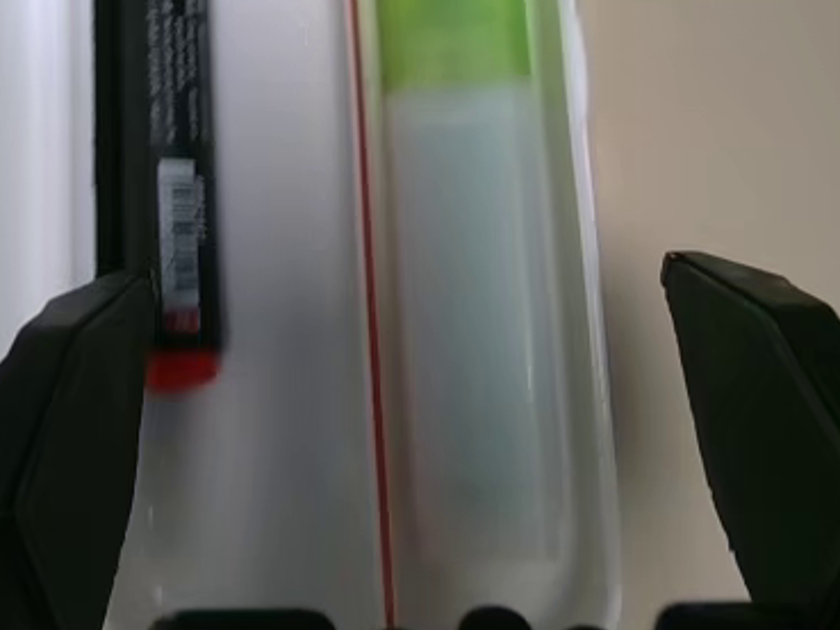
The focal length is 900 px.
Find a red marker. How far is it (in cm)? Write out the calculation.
Position in the image: (169, 178)
Edge pixels: (120, 64), (209, 60)
Size in pixels = √((209 - 120)² + (64 - 60)²) = 89 px
Actual size ≈ 1.6 cm
Depth = focal length × actual size / size in pixels = 900 × 1.6 / 89 = 16.2 cm
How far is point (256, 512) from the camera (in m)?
0.156
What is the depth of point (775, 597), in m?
0.091
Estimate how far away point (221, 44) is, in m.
0.168
